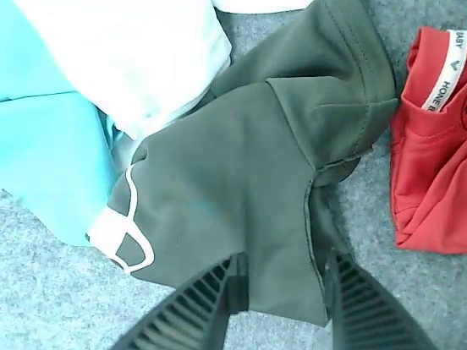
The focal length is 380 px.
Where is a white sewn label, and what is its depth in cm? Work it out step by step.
Pixel: (459, 37)
Opposite edges: (434, 111), (462, 29)
Size in the image = sqrt((462 - 434)**2 + (111 - 29)**2) = 87 px
Physical size ~ 4.6 cm
Depth = focal length * physical size / size in the image = 380 * 4.6 / 87 = 20.1 cm
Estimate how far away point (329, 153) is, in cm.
20.1
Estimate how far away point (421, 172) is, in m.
0.22
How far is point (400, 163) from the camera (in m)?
0.22
